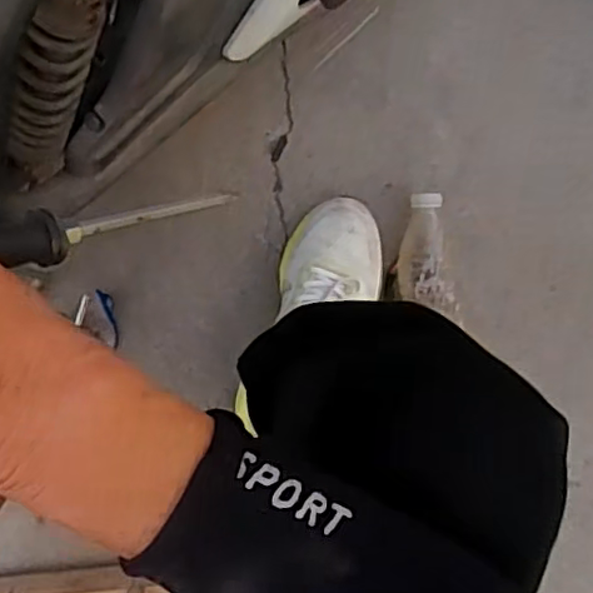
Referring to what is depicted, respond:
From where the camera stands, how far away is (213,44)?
538 millimetres

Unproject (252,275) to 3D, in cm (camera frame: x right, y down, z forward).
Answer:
(-4.9, -2.2, 79.7)

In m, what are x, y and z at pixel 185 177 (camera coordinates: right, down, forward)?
(-0.118, -0.126, 0.772)

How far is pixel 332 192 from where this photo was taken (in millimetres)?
793

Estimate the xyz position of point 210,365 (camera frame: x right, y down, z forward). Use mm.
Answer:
(-93, 75, 787)

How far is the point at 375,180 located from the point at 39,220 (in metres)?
0.568

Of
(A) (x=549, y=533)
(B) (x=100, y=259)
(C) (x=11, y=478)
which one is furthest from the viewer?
(B) (x=100, y=259)

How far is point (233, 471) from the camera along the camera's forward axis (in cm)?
23.9

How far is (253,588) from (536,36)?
0.716 m

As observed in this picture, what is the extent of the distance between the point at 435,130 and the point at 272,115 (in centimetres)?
17.9

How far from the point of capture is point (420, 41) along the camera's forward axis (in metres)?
0.797

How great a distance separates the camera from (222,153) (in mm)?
785

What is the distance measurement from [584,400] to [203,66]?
0.542 metres

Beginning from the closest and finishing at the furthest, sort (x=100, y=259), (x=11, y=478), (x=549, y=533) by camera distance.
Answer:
(x=11, y=478) < (x=549, y=533) < (x=100, y=259)

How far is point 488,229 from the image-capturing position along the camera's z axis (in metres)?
0.797

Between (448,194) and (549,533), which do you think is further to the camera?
(448,194)

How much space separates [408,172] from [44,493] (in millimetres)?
636

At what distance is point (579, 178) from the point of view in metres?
0.796

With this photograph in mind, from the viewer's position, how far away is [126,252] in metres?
0.784

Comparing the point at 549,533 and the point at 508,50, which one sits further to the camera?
the point at 508,50

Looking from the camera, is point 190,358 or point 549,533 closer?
point 549,533

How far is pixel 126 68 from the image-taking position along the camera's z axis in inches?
19.23

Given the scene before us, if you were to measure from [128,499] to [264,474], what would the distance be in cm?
4.5
